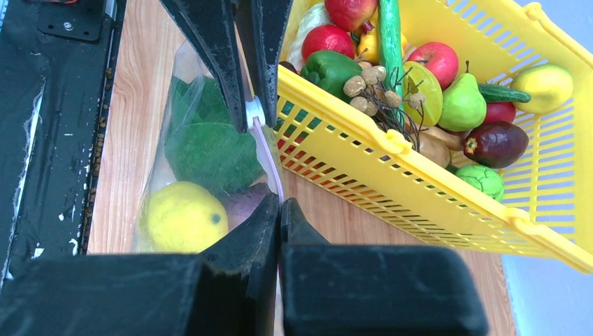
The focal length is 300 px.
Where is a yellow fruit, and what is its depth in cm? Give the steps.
Position in the image: (184, 223)
Edge pixels: (150, 239), (215, 198)
Span in pixels = √((215 − 150)² + (239 − 198)²) = 77 px
Physical span ≈ 5.8 cm
Distance = focal length × physical span / span in pixels = 300 × 5.8 / 77 = 22.6 cm
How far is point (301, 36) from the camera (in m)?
0.47
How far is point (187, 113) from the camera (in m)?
0.22
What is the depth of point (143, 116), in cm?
42.1
